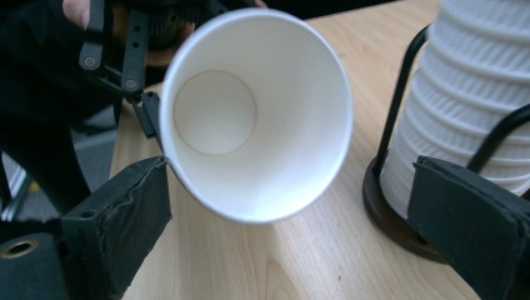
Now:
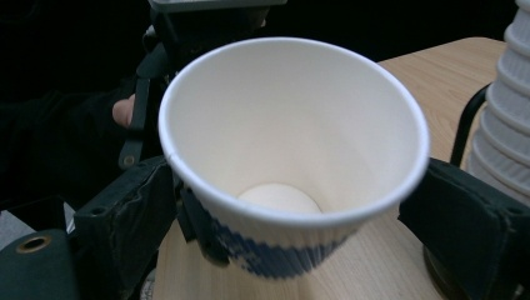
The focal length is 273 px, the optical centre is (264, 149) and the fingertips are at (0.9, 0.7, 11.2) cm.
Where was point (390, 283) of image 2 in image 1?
[331, 215]
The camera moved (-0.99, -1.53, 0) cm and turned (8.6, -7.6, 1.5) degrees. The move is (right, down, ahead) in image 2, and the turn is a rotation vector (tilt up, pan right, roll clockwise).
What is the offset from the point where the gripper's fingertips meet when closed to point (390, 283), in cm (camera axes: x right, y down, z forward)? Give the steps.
In image 1: (331, 215)
Lens distortion: small
Corrected for the turn = (331, 215) rotated by (-8.6, 7.6, -1.5) degrees = (378, 262)
Disparity in y = 262 − 283 = -21 px
Pixels from centre = 262 − 149 = 113 px
Depth = (focal length × move down − pixels from centre × move ahead) / disparity = (273 × (-1.53) − 113 × 0) / (-21) = (-417.69 − 0) / (-21) = -417.69 / (-21) = 19.9 cm
Right of the camera = (x − centre x) × depth / focal length = (390 − 264) × 19.9 / 273 = 9.2 cm
Down from the camera = (y − centre y) × depth / focal length = (283 − 149) × 19.9 / 273 = 9.8 cm
From the fingertips = (right, down, depth) − fingertips = (9.2, 9.8, 19.9) − (0.9, 0.7, 11.2) = (8.3, 9.1, 8.7) cm
If I closed now, would that point be between the fingertips? no
